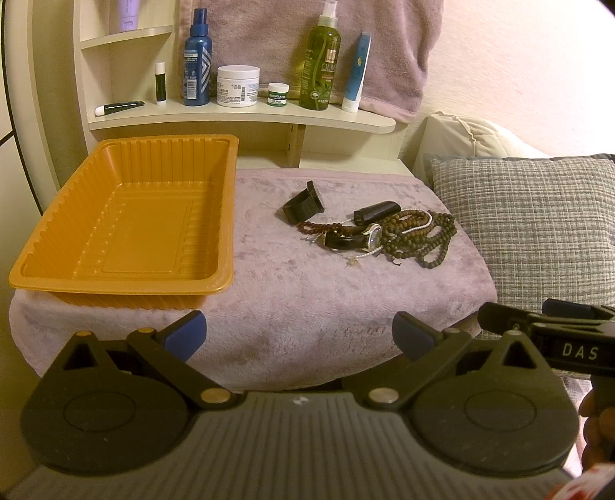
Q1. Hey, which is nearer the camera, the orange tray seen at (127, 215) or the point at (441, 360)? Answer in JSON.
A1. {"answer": "point at (441, 360)"}

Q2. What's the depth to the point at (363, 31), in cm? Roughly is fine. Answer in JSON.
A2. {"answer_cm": 36}

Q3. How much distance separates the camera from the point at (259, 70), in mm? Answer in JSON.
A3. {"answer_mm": 364}

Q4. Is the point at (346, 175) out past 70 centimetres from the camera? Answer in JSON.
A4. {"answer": false}

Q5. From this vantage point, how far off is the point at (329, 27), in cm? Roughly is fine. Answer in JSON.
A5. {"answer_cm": 33}

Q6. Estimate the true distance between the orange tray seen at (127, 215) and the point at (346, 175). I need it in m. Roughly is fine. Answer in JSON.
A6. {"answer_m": 0.34}

